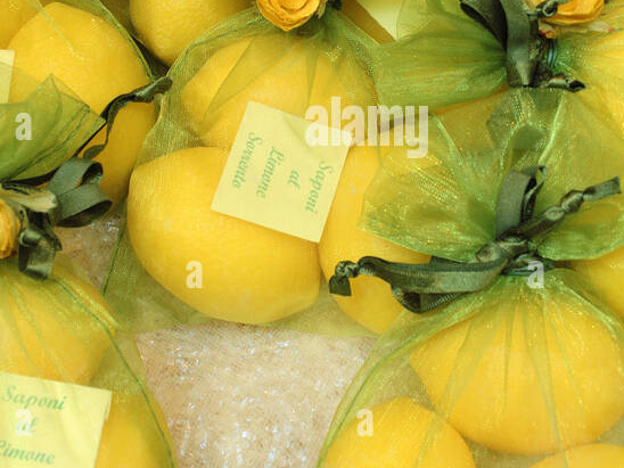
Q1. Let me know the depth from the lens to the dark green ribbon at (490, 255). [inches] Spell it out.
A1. Twenty inches

